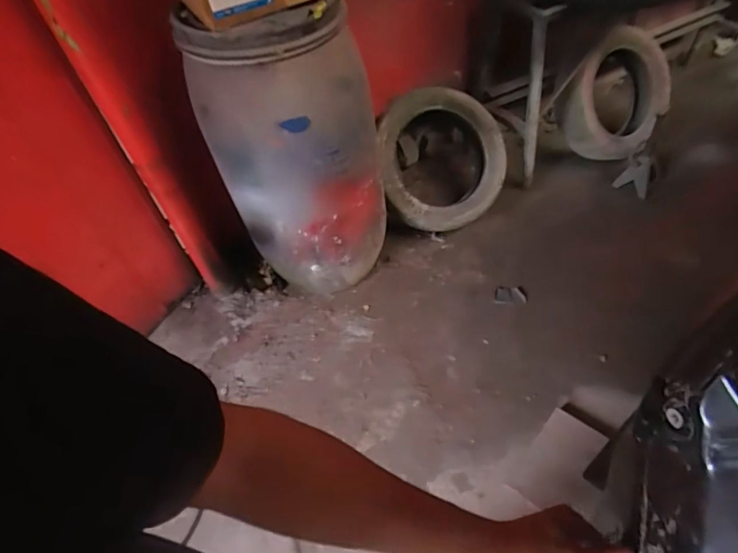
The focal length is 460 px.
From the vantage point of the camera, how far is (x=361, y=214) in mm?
1451

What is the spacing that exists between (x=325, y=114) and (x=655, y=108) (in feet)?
4.85

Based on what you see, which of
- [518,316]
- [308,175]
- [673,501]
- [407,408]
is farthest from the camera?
[518,316]

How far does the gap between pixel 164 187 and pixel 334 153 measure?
524mm

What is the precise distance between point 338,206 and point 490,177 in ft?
2.36

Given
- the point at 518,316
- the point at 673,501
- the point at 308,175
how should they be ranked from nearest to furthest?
1. the point at 673,501
2. the point at 308,175
3. the point at 518,316

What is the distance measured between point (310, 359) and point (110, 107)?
917 mm

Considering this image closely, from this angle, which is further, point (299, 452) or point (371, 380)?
point (371, 380)

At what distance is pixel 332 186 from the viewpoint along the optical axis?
1.32m

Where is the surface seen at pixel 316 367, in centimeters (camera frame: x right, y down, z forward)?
(-17.1, 30.7, 157.9)

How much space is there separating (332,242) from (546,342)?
2.643 feet

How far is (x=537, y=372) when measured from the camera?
4.828ft

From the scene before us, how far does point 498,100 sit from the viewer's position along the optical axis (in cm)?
191.4

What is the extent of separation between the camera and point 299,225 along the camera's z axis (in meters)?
1.38

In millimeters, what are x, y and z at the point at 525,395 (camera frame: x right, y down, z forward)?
(487, 371, 1403)

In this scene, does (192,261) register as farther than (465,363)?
Yes

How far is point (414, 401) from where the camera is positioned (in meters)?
1.45

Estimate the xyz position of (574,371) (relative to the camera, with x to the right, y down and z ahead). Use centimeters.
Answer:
(67.9, 31.5, 147.4)

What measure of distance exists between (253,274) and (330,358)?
0.42 m

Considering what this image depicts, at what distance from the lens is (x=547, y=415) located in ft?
4.34

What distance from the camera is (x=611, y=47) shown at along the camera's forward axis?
1.84 m

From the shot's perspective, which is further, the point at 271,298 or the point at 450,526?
the point at 271,298

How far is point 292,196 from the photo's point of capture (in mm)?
1313
